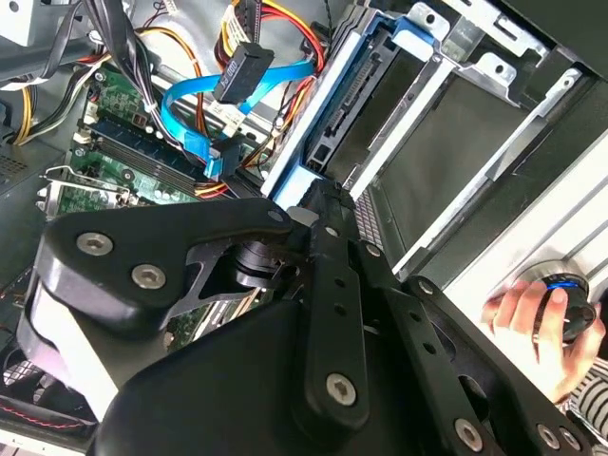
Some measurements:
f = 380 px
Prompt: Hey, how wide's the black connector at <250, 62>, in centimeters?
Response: around 1.4 cm

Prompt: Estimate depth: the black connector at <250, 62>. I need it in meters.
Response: around 0.132 m

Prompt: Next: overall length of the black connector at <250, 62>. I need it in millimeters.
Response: around 24 mm

